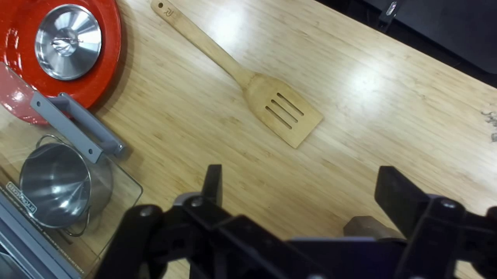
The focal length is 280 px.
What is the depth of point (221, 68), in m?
0.409
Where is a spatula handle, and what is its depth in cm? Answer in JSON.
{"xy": [171, 14], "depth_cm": 42.3}
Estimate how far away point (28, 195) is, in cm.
41.2
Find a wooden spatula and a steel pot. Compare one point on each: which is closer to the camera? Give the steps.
Wooden spatula: at (278, 105), depth ~ 39.1 cm
Steel pot: at (64, 182), depth ~ 43.5 cm
Depths: 39.1 < 43.5
Answer: wooden spatula
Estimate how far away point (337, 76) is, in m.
0.380
